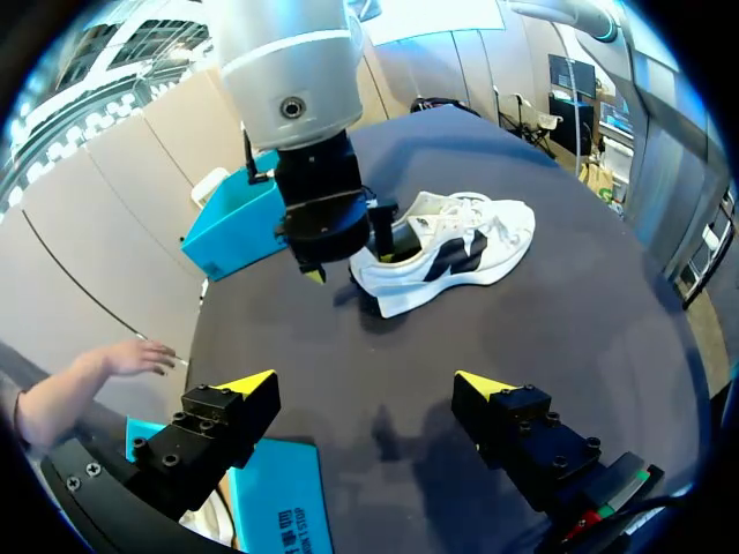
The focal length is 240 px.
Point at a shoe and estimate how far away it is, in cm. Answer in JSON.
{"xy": [463, 237], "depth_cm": 27.2}
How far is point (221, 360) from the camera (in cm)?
39.4
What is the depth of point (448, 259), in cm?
28.4
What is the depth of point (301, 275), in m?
0.45
